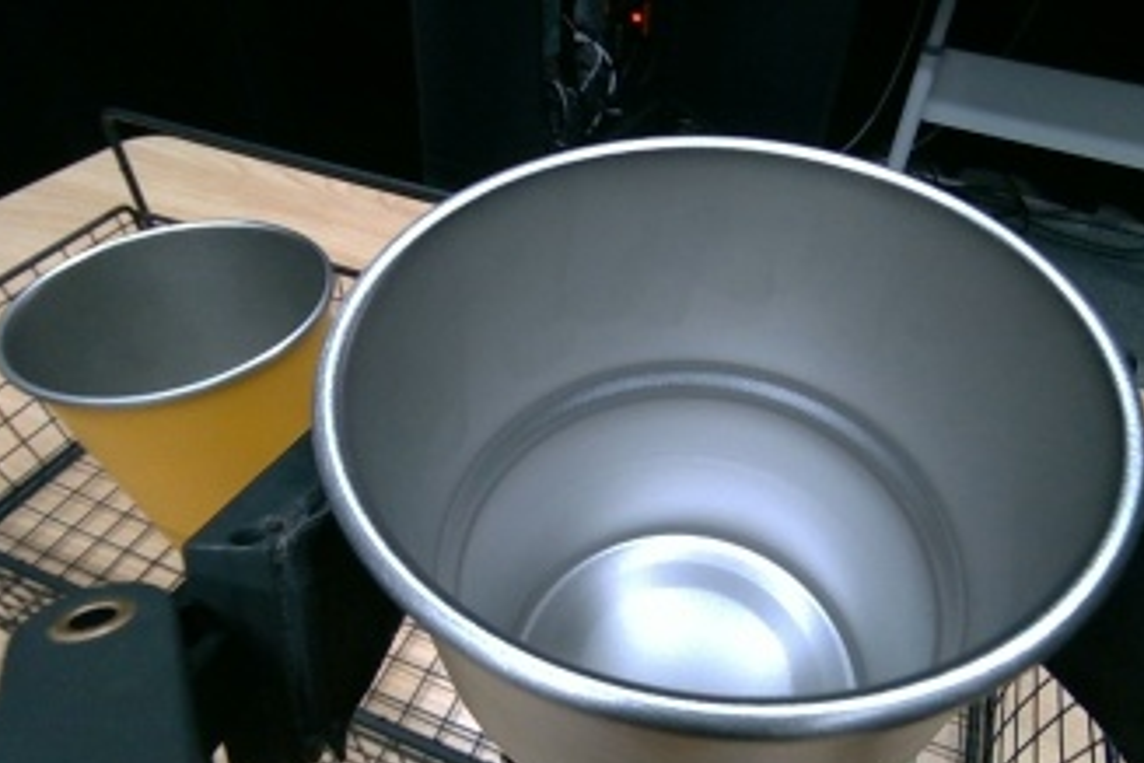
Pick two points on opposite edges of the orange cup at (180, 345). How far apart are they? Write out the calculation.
Actual size ≈ 8.5 cm
Endpoints: (82, 443), (295, 231)
Apparent size = sqrt((295 - 82)^2 + (443 - 231)^2) = 301 px
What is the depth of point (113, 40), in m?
1.067
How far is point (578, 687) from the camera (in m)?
0.049
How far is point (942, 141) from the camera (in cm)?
187.7
